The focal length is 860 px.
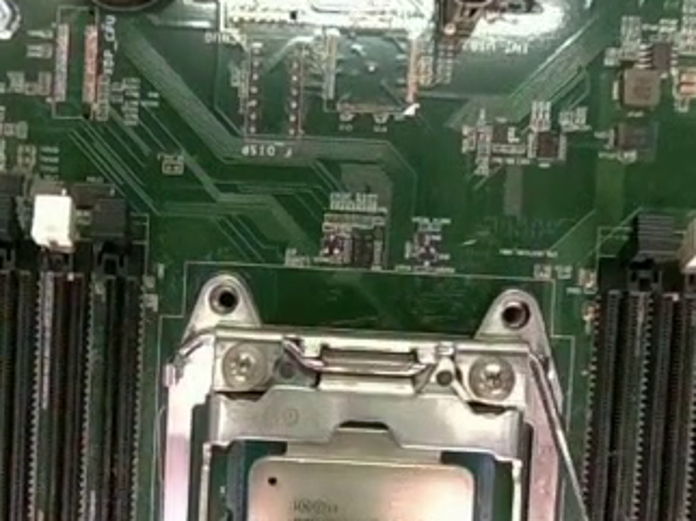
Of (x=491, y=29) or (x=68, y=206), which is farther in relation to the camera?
(x=491, y=29)

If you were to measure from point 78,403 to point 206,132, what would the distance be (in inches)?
2.27

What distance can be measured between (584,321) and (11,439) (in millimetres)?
113

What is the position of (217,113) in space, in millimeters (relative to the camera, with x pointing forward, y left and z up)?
(166, 25, 28)

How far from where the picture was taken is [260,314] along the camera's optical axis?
0.541ft

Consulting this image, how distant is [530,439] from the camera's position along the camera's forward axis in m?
0.163

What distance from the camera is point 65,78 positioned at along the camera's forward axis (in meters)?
0.165

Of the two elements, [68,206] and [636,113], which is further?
[636,113]

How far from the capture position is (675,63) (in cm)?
17.1

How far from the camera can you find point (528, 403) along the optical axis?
0.535ft

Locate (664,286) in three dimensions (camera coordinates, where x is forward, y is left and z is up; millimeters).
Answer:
(161, -58, -5)

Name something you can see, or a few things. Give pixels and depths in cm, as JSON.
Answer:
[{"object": "board", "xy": [310, 128], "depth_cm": 16.7}]

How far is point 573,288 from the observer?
168 millimetres

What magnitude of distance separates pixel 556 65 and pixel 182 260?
8.1cm

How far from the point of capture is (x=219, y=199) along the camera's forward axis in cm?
16.6

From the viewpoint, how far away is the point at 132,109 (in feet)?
0.544

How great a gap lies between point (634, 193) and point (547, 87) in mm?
26
